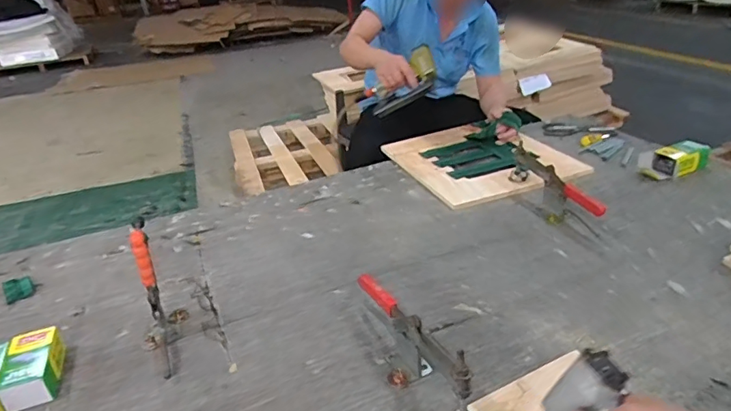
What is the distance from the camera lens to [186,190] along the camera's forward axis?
2.567 m

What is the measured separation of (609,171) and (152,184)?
222.7 cm

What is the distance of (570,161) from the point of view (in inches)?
50.97

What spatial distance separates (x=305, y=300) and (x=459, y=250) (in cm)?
32.6

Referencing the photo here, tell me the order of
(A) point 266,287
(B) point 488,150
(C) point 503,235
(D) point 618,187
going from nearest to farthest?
(A) point 266,287 → (C) point 503,235 → (D) point 618,187 → (B) point 488,150

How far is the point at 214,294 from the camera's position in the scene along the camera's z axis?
37.45 inches

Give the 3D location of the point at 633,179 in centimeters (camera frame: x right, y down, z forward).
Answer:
(65.9, -6.5, 123.1)

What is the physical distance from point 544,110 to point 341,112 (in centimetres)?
114.4

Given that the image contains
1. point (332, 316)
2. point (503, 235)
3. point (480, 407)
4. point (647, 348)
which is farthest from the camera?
point (503, 235)

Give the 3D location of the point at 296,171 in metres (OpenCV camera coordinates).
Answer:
(-0.329, -0.165, 2.397)

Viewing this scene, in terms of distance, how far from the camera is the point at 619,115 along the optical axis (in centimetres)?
262.5

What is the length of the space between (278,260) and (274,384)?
331 mm

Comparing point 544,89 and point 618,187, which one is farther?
point 544,89

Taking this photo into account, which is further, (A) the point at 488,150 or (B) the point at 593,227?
(A) the point at 488,150

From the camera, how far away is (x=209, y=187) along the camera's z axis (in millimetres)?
2542

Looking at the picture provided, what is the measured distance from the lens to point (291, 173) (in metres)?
2.386

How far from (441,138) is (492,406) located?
39.04 inches

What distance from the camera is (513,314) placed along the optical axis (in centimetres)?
84.6

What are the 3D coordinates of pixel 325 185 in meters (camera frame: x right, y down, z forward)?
(-0.106, -0.054, 1.332)

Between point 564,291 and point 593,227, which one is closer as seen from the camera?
point 564,291

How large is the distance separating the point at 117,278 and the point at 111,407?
33.5cm

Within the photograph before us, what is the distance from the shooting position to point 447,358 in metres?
0.654

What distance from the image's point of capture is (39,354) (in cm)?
77.7
